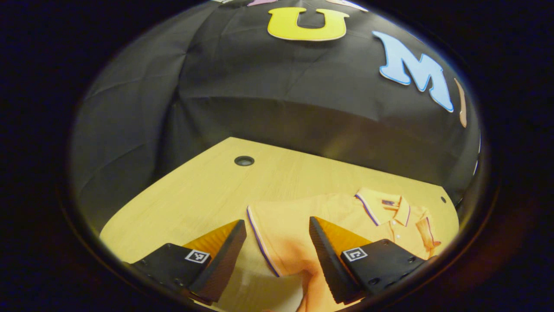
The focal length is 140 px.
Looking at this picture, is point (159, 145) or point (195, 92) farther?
point (159, 145)

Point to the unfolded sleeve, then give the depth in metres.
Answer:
(277, 229), 0.191 metres

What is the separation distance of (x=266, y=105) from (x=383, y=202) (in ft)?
1.557

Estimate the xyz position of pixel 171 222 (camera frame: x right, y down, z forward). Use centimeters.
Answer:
(-17.5, 11.7, 15.6)

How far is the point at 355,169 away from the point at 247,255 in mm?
398

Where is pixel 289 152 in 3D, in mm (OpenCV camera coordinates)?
(41, -26, 448)

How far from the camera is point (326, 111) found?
1.247 ft

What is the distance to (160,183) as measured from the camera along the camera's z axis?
0.224m

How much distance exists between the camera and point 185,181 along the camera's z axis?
253 millimetres

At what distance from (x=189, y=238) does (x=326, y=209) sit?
9.62 inches

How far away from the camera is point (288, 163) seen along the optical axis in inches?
15.23

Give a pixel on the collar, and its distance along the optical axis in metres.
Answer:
(383, 208), 0.225 metres

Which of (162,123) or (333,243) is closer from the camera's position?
(333,243)

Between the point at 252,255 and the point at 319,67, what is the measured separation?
0.529m

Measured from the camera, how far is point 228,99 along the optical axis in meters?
0.467

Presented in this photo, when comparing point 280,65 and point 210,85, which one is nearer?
point 280,65

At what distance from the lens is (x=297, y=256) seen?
14.6cm

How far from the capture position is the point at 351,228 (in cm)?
19.3

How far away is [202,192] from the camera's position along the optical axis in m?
0.239

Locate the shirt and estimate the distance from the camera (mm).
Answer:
(346, 217), 216 mm
